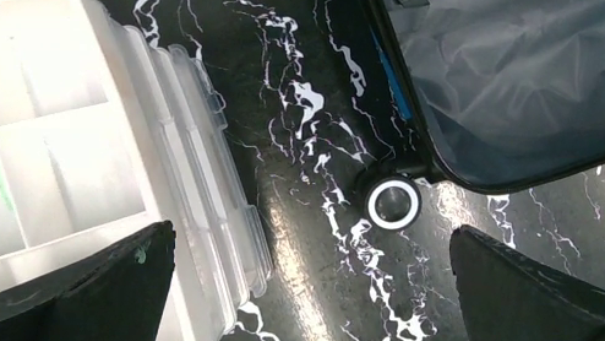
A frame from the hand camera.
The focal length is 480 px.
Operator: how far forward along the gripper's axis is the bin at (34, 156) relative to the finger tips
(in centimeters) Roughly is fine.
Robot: About 10 centimeters.
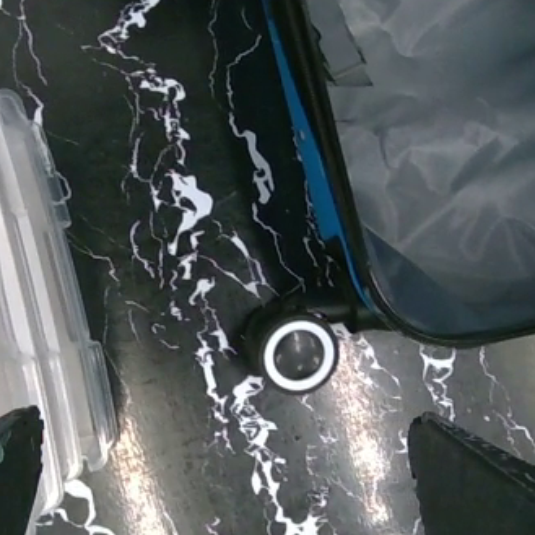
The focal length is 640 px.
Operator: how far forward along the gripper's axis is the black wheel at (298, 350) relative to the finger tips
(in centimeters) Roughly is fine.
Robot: About 18 centimeters.
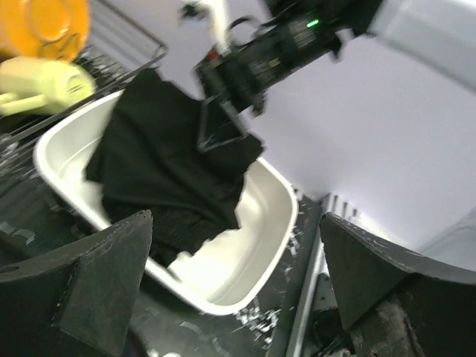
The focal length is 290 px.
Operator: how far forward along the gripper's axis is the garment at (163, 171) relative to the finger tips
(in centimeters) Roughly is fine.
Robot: About 22 centimeters.
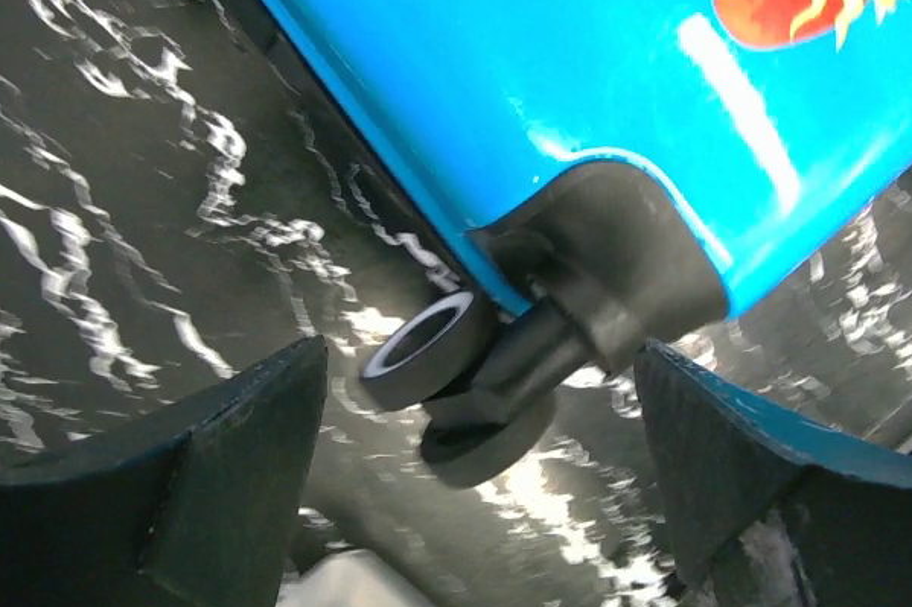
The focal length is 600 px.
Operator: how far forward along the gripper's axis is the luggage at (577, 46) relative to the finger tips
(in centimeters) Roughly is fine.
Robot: About 7 centimeters.
